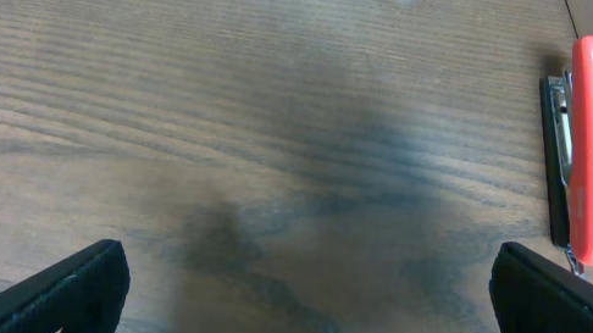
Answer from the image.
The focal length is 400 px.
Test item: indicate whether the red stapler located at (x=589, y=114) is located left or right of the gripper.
Right, no doubt.
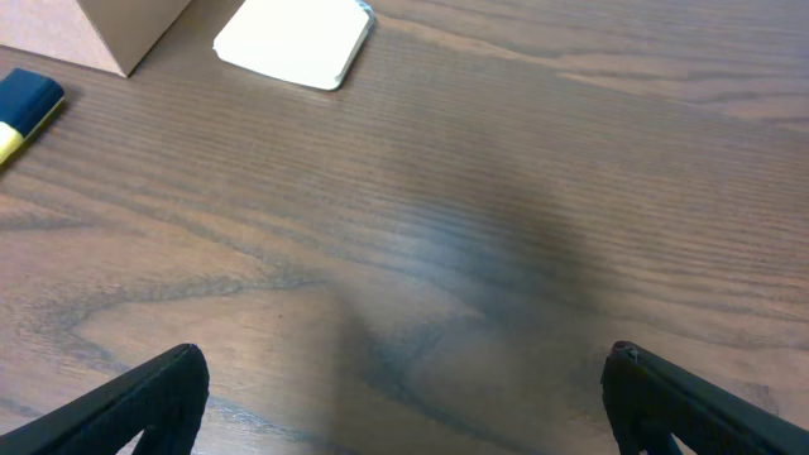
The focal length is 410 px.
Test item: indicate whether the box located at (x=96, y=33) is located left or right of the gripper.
Left, no doubt.
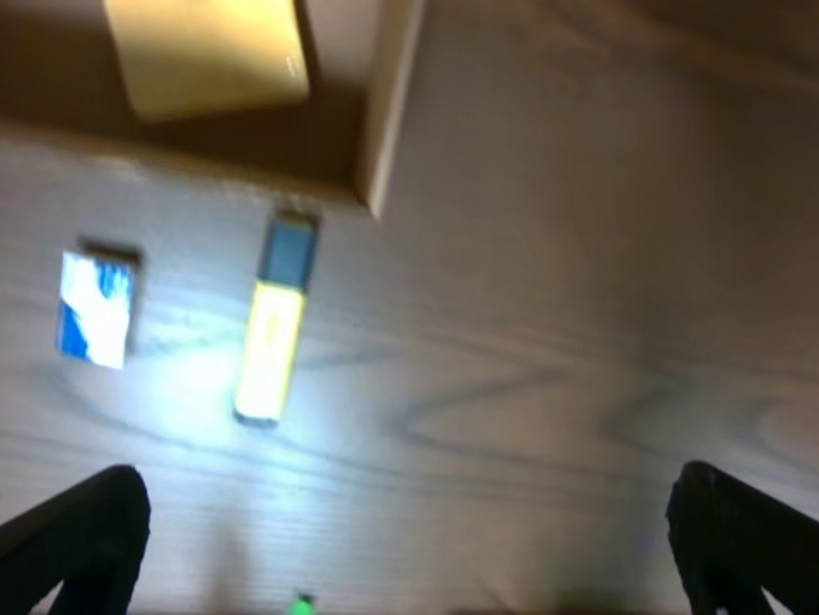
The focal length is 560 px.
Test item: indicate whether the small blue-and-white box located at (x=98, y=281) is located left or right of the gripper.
Left, no doubt.
